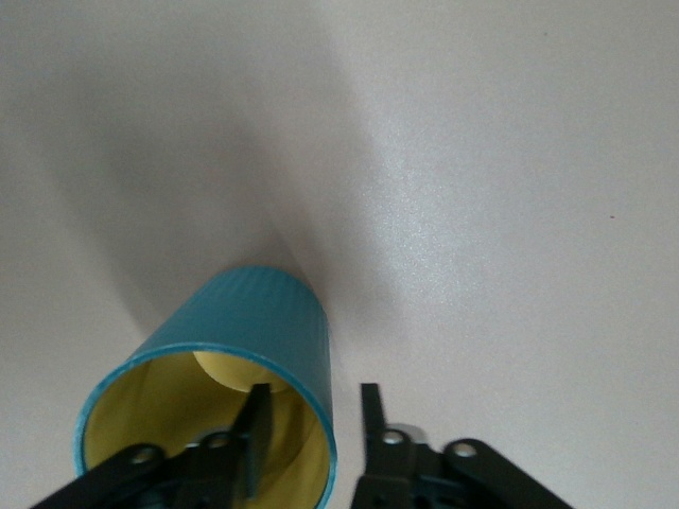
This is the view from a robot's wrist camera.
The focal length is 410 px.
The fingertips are 5.0 centimeters off the table.
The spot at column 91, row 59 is 0.0 centimeters above the table.
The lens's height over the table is 19.5 centimeters.
